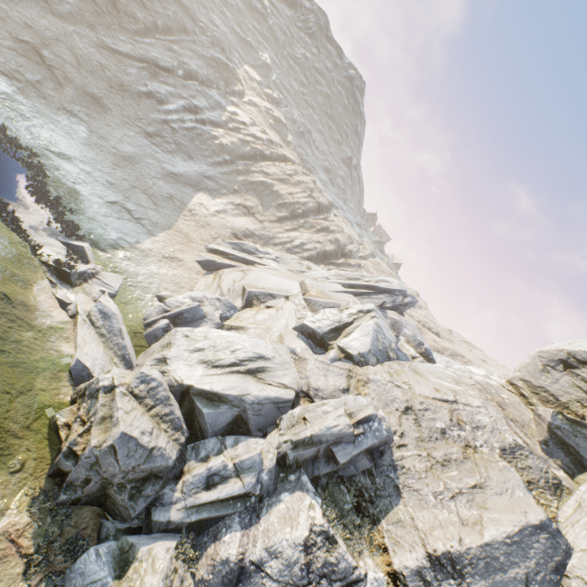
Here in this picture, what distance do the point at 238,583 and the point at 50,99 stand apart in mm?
28187

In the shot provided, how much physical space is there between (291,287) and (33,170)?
52.5ft

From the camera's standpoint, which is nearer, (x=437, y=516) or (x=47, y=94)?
(x=437, y=516)

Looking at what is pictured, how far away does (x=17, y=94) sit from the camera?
17.8 metres

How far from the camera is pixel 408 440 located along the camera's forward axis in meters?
11.4

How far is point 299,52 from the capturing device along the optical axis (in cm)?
7900

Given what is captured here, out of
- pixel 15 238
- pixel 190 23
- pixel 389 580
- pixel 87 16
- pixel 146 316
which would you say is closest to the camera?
pixel 389 580

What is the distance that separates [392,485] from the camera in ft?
33.1

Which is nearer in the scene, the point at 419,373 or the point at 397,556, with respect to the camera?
the point at 397,556

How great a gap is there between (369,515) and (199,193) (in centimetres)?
2722

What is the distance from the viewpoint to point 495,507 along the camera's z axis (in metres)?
9.30

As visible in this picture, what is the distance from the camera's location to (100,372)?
412 inches

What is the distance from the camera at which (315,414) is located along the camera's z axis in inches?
424

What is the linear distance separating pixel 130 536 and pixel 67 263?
10860 millimetres

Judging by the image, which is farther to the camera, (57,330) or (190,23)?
(190,23)

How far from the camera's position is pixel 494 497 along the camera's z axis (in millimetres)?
9602

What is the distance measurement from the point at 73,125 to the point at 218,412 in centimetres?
2288

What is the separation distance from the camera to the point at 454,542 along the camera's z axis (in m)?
8.37

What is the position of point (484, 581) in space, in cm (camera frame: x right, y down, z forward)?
(517, 780, 794)

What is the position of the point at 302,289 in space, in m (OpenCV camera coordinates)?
(0.64, -0.30, 21.47)

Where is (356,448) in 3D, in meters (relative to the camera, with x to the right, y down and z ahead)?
(2.13, 5.27, 9.95)

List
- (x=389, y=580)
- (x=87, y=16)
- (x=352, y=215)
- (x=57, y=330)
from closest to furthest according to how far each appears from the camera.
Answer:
(x=389, y=580) < (x=57, y=330) < (x=87, y=16) < (x=352, y=215)

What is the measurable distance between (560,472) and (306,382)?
33.6 ft
